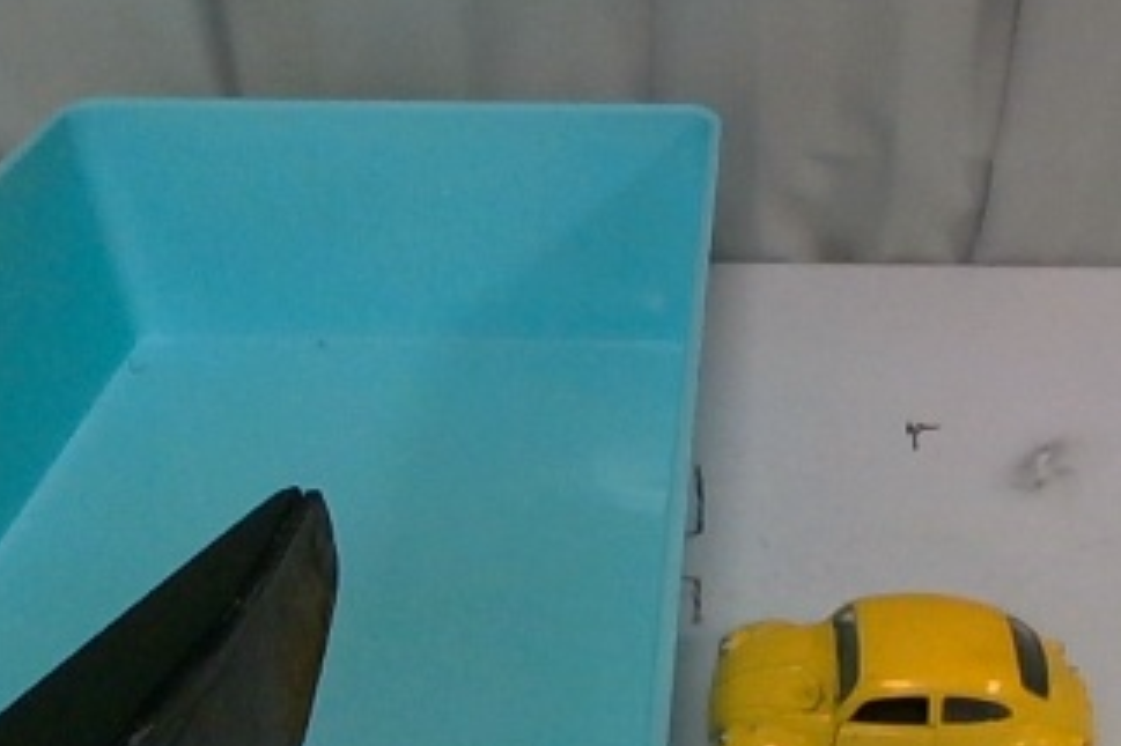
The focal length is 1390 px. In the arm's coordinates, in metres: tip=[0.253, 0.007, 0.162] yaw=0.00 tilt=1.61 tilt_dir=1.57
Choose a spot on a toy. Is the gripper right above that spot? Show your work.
Toy: at (893, 695)
Where the gripper would land: below the image
Gap right in the image ~ 0.036 m
Gap up in the image ~ 0.182 m
Image right, in the arm's axes = (cos(yaw), sin(yaw)) = (cos(0.00), sin(0.00)) = (1.000, 0.000)
Image up, in the arm's axes = (-sin(yaw), cos(yaw)) = (0.000, 1.000)
Move = gap right * image right + gap up * image up = 0.036 * (1.000, 0.000) + 0.182 * (0.000, 1.000) = (0.036, 0.182) m
Target = tip + move = (0.253, 0.007) + (0.036, 0.182) = (0.289, 0.189) m
Length of the move = sqrt(0.036**2 + 0.182**2) = 0.186 m
Lined up (within 0.02 m)? 0.186 >= 0.02, so no
